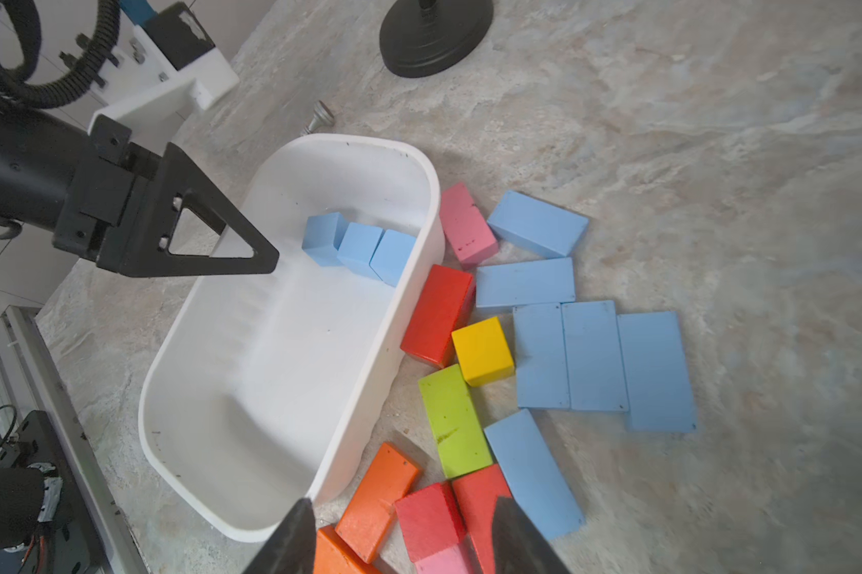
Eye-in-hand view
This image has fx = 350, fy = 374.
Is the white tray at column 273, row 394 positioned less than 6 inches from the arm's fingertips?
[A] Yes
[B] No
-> B
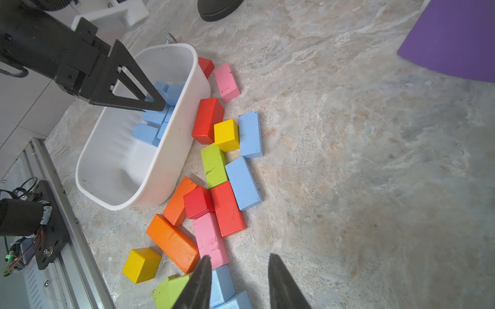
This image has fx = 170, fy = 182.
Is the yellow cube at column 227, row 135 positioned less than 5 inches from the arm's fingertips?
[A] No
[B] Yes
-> A
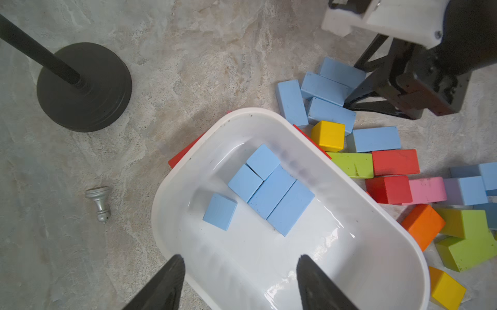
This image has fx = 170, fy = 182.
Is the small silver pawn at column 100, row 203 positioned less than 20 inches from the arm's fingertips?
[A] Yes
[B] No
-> A
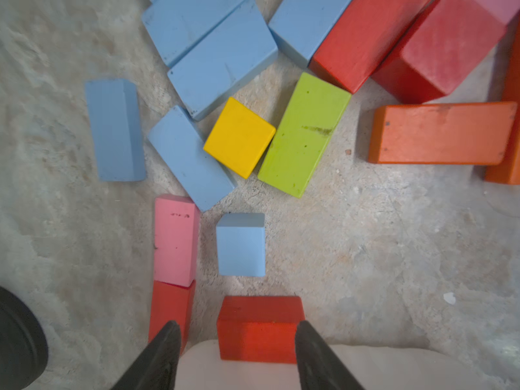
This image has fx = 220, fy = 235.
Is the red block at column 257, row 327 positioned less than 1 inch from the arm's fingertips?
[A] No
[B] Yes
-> A
